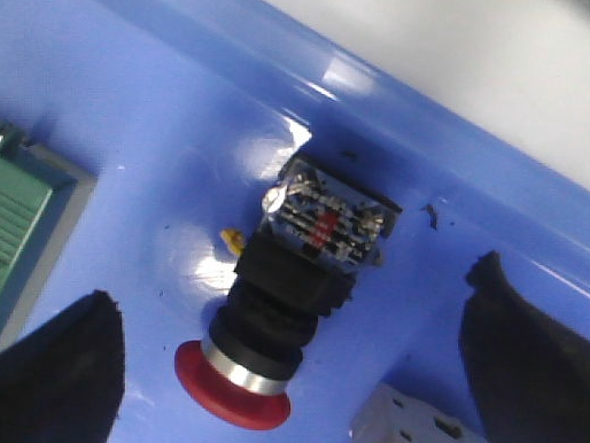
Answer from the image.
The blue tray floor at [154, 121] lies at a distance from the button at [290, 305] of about 7.6 cm.
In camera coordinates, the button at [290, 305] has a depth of 16.2 cm.
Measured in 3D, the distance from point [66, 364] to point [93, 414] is 1.4 cm.
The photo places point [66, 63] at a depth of 18.3 cm.
